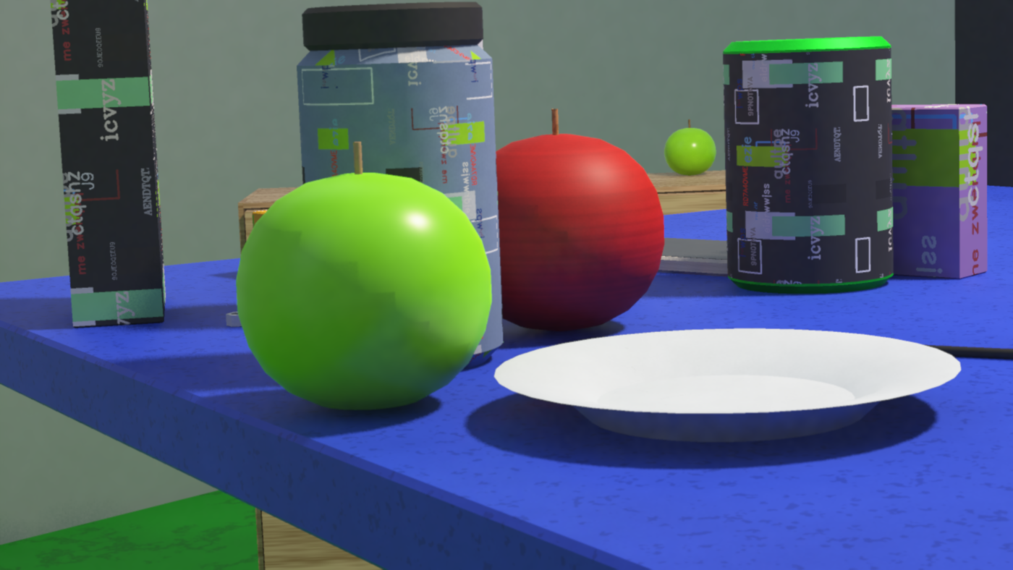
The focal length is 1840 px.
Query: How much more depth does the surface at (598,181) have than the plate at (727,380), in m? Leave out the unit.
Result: 0.103
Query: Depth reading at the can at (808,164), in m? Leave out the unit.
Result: 0.790
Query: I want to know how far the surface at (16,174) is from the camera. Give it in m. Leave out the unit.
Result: 3.274
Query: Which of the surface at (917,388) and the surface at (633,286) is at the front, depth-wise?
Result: surface at (917,388)
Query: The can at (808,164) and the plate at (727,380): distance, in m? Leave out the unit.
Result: 0.225
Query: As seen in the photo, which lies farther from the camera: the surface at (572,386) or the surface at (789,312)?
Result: surface at (789,312)
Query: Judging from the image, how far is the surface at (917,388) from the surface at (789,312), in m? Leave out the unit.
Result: 0.240
